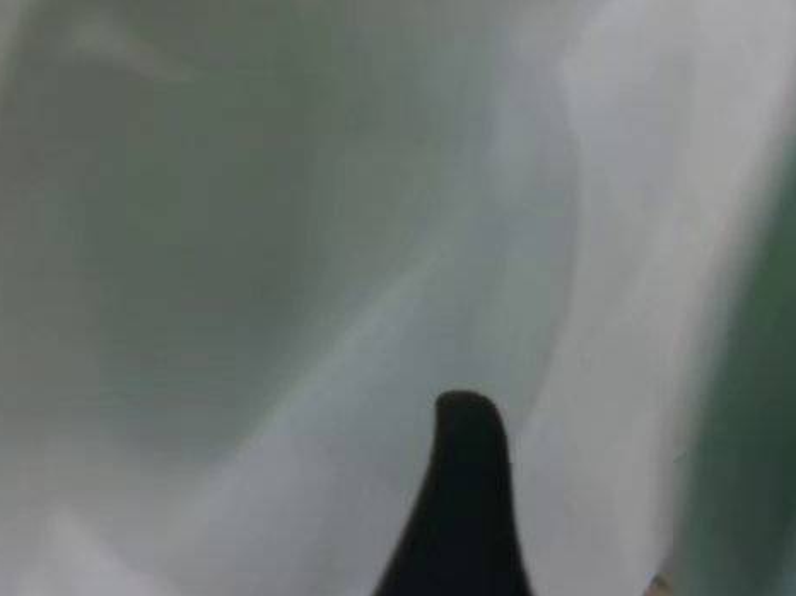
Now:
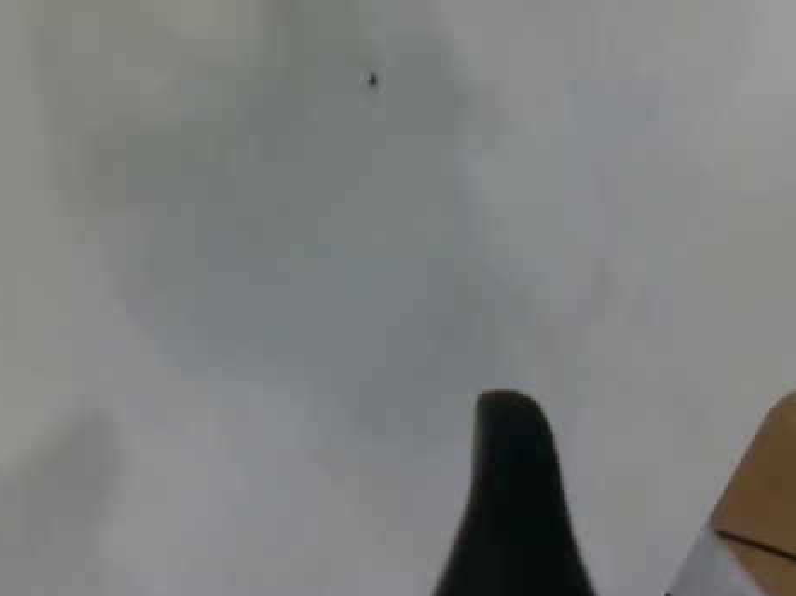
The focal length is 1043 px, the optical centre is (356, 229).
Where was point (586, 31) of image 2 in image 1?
out of view
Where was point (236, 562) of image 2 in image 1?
[191, 591]
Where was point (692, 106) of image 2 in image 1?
[726, 80]
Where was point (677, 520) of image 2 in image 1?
[642, 551]
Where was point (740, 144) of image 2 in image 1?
[756, 133]
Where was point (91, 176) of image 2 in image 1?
[83, 8]
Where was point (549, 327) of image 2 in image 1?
[566, 314]
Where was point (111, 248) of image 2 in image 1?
[96, 123]
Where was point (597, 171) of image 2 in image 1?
[636, 136]
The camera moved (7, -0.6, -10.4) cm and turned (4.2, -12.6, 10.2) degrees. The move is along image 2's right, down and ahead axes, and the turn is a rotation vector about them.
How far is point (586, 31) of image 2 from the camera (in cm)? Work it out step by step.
In image 1: out of view, so can't triangulate
Estimated depth ≈ 46.0 cm
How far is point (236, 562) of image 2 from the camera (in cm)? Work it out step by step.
In image 1: (191, 591)
Lens distortion: small
Without the rotation = (191, 591) rotated by (-4.2, 12.6, -10.2) degrees = (495, 681)
Disparity in x = 495 - 236 = 259 px
Pixels from centre = 495 - 356 = 139 px
Depth = (focal length * move right - pixels from centre * move ahead) / disparity = (1043 * 7 - 139 * (-10.4)) / 259 = (7301 - (-1445.6)) / 259 = 8746.6 / 259 = 33.8 cm
